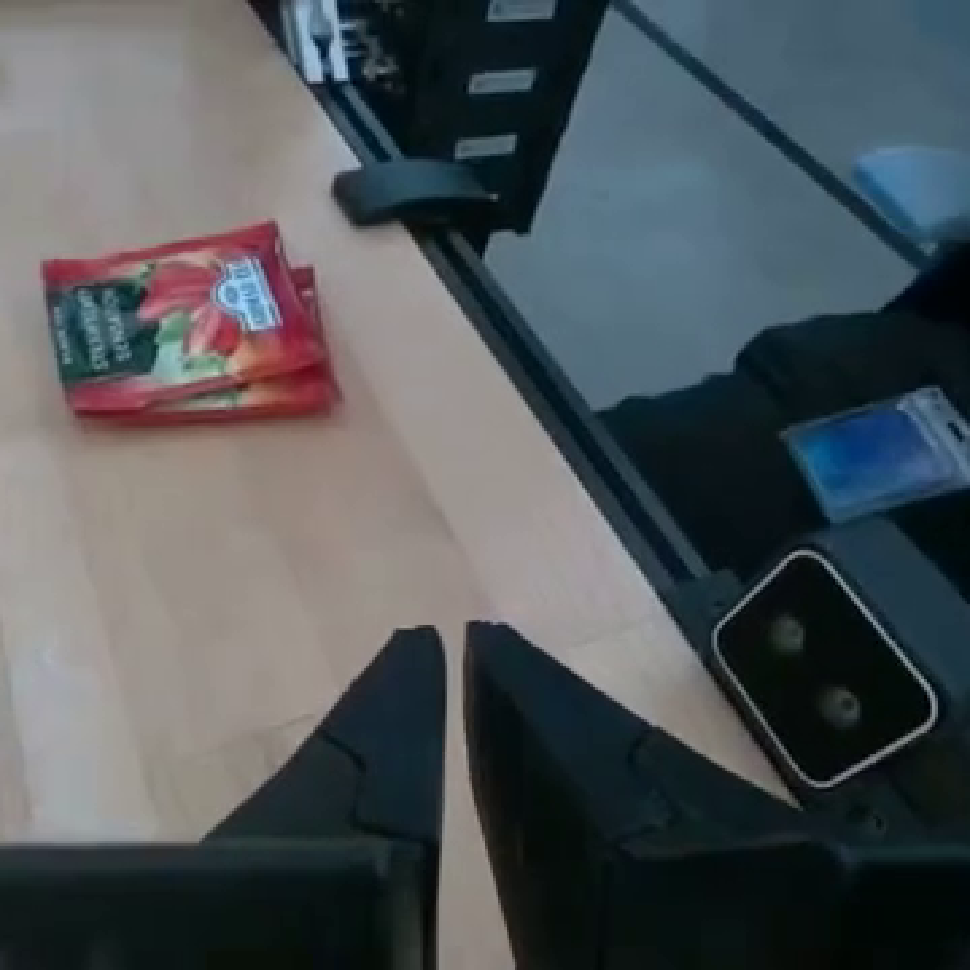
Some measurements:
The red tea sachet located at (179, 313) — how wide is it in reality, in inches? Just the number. 3
